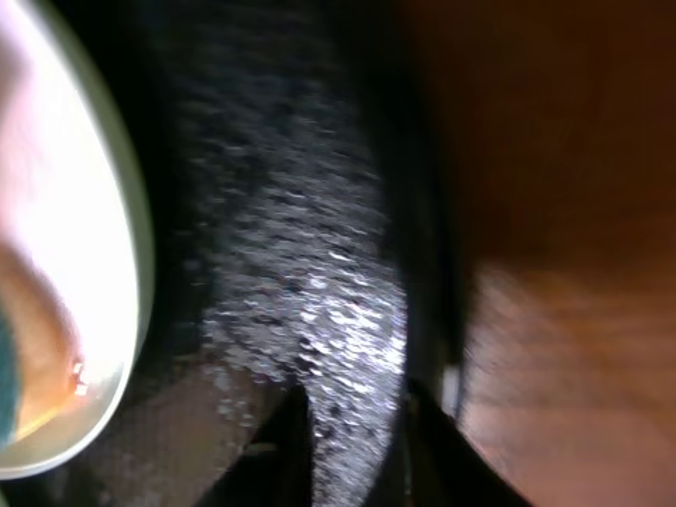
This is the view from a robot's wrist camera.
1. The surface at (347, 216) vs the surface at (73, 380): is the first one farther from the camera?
No.
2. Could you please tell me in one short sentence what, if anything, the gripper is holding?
The gripper doesn't appear to be holding anything.
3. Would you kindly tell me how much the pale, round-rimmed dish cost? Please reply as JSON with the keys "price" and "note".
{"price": null, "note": "I can't tell the price from the photo."}
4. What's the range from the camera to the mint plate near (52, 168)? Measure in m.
0.118 meters from the camera.
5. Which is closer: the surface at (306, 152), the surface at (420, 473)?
The surface at (420, 473) is the nearer one.
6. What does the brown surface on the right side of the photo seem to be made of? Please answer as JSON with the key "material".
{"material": "wood"}
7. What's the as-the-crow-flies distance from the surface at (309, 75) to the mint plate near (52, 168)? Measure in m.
Roughly 0.071 meters in a straight line.
